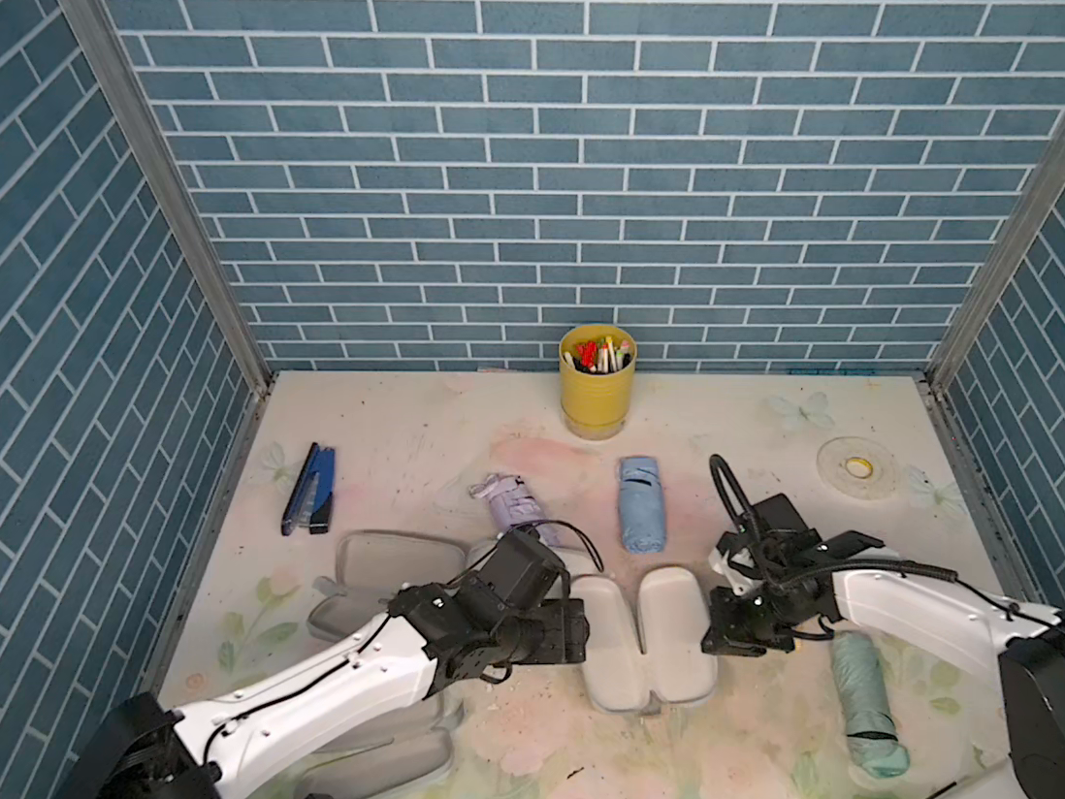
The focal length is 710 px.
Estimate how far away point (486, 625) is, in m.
0.63
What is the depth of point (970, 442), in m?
1.21
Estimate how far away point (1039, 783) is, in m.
0.48
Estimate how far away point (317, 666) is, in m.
0.51
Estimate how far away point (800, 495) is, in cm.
108.1
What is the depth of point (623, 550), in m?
1.01
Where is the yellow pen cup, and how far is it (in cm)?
(599, 412), 112.0 cm
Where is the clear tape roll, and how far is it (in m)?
(850, 465), 1.116 m
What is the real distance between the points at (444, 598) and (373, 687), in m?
0.10
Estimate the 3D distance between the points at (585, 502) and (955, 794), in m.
0.60
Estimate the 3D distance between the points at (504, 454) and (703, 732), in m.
0.50
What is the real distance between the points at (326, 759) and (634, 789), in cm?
36.1
